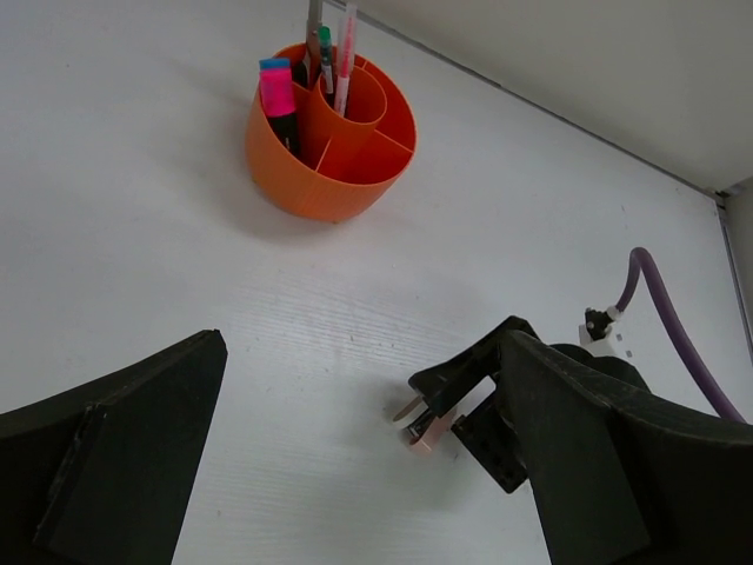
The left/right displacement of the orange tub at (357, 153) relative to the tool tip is 0.5 inches left.
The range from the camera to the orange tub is 16.5 inches.
